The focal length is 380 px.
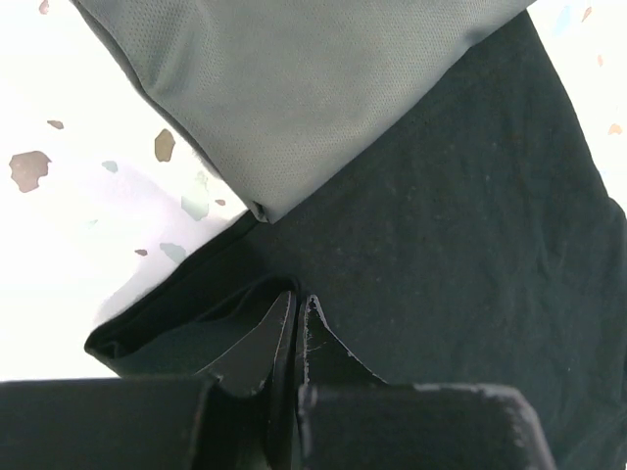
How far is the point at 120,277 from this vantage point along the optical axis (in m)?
0.17

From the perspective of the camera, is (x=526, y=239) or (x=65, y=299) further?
(x=526, y=239)

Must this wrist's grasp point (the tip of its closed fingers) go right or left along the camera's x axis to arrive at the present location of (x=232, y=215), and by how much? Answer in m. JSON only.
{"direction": "left", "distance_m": 0.034}

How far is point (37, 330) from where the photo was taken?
0.535 ft

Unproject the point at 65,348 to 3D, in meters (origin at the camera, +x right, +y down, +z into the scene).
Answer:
(-0.115, 0.050, 0.170)

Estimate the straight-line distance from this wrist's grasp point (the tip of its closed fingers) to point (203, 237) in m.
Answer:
0.06

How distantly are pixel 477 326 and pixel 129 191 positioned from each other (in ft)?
0.84

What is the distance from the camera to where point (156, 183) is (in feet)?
0.54

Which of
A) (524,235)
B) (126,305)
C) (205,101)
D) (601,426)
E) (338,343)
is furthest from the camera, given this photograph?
(601,426)

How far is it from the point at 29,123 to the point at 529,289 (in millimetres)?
333

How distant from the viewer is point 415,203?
23.0 centimetres

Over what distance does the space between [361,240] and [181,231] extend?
99mm

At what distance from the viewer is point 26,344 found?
16.3cm

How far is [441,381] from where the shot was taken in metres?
0.29

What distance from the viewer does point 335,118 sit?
164mm

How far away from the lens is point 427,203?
23.4 cm

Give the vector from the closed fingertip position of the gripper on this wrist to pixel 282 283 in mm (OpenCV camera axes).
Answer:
(-12, 0, 59)

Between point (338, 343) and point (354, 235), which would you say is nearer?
point (338, 343)

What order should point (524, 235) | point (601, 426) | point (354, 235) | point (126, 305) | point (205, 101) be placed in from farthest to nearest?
point (601, 426), point (524, 235), point (354, 235), point (126, 305), point (205, 101)

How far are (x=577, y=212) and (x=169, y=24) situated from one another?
0.31 m

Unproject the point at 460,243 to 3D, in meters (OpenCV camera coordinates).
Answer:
(0.095, 0.003, 0.257)

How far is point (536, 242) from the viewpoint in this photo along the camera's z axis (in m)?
0.29

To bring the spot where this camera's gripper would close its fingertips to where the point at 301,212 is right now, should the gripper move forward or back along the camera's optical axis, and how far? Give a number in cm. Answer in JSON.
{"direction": "forward", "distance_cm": 5.2}

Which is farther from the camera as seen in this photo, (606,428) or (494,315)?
(606,428)

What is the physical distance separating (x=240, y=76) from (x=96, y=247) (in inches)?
3.73

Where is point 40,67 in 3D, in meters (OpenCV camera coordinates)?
(-0.102, -0.062, 0.138)

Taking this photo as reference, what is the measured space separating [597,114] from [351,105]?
22.4cm
